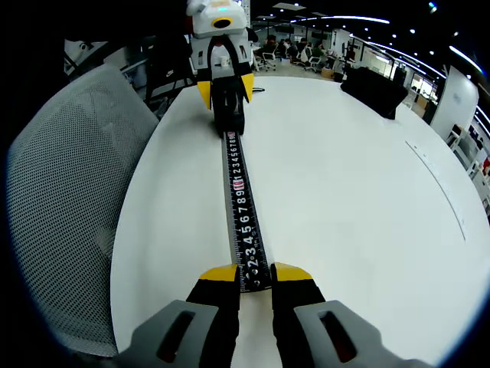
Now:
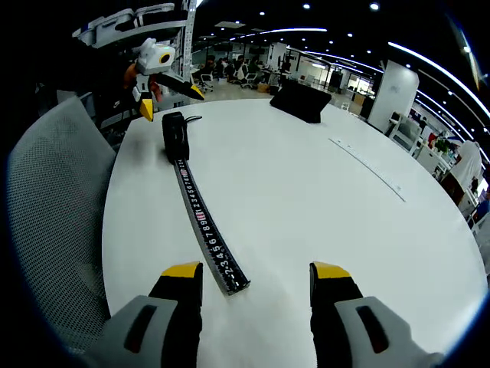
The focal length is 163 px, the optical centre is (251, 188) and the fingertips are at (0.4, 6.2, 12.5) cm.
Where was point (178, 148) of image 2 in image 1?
[230, 118]
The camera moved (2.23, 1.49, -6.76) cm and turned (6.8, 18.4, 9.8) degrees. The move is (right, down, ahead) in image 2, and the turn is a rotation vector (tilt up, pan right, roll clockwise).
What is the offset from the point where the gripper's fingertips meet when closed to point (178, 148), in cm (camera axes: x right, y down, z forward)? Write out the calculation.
Same point in image 1: (230, 118)
Lens distortion: too large to triangulate
Depth by eye ≈ 26.9 cm
Right of the camera ≈ -13.2 cm
Down from the camera ≈ -7.3 cm
Offset = (right, down, depth) − fingertips = (-13.2, -7.3, 26.9) − (0.4, 6.2, 12.5) = (-13.6, -13.5, 14.4) cm
Between the fingers? no
